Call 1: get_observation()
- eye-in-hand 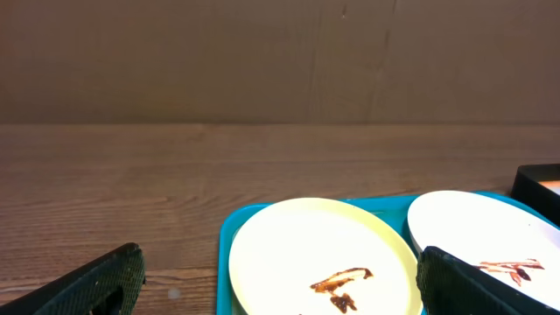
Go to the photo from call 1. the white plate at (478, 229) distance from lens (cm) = 35.3
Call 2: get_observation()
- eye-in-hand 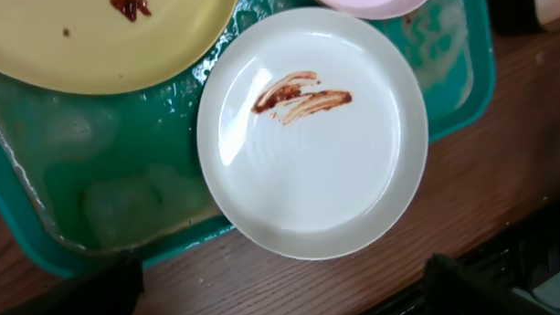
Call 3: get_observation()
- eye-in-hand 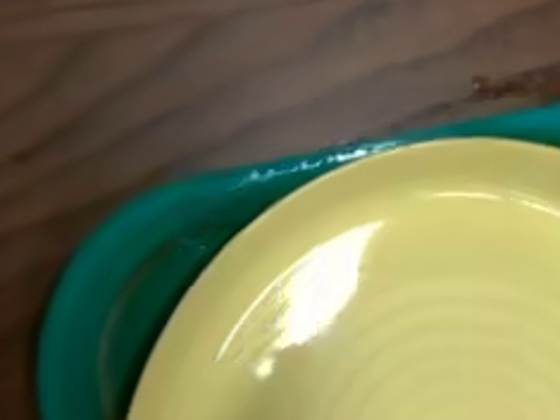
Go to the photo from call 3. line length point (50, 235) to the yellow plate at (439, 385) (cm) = 11.2
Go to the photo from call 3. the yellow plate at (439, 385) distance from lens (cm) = 21.1
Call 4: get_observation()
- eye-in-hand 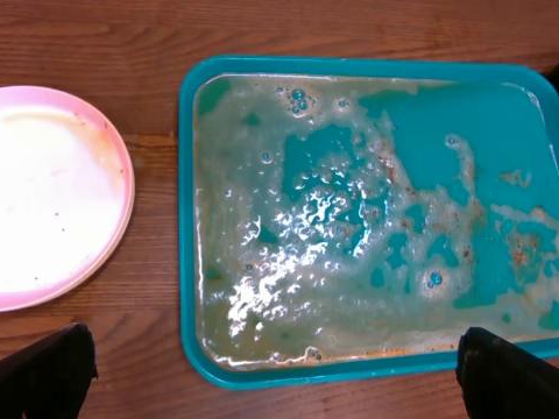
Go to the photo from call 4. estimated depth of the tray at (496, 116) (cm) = 41.4
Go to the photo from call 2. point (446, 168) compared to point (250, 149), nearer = point (250, 149)
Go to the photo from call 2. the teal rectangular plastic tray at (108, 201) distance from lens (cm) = 20.3
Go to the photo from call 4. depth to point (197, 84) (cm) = 36.2
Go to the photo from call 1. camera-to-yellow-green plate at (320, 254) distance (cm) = 30.4
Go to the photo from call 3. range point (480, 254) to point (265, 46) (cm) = 8.4
